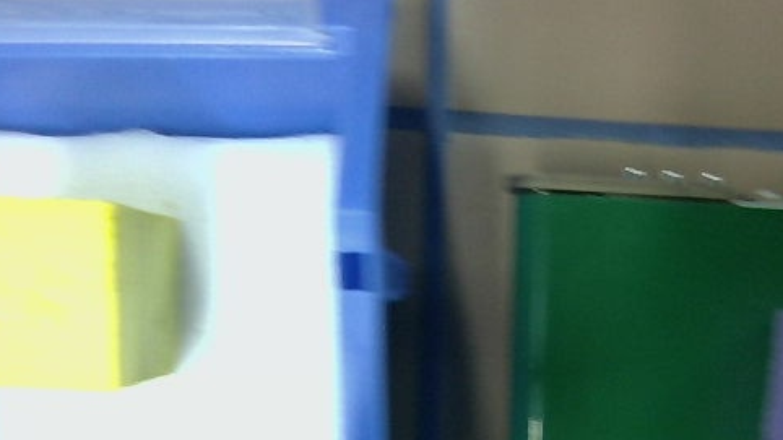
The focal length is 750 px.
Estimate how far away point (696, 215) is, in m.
0.280
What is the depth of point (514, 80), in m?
0.331
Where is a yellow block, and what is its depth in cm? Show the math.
Location: (65, 281)
Endpoints: (65, 387), (70, 200)
Size in pixels = √((70 - 65)² + (387 - 200)²) = 187 px
Real size ≈ 6.2 cm
Depth = focal length × real size / size in pixels = 750 × 6.2 / 187 = 24.9 cm
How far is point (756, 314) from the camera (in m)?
0.281
